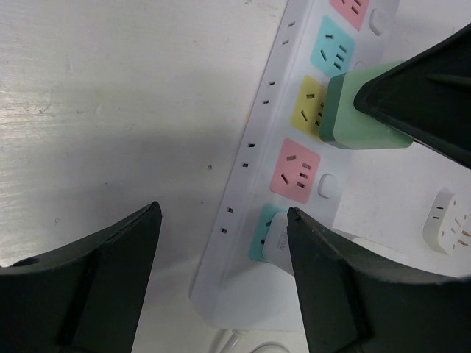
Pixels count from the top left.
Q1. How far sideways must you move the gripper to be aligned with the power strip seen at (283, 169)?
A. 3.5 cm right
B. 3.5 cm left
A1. A. 3.5 cm right

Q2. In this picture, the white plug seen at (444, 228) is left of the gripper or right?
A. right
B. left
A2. A. right

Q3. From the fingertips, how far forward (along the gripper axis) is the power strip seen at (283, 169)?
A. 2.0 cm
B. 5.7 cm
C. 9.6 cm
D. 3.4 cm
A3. D. 3.4 cm

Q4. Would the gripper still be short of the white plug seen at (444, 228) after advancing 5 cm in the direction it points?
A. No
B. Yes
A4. B. Yes

